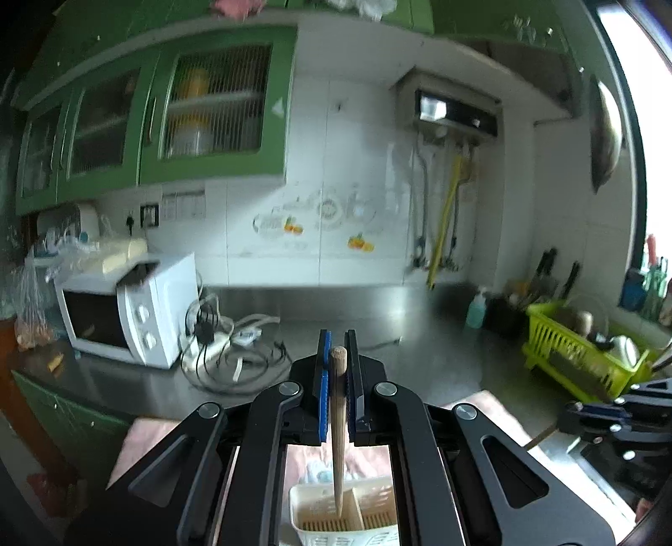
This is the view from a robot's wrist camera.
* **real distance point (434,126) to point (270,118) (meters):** 0.546
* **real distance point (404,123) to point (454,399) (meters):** 0.856
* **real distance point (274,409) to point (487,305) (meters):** 1.013
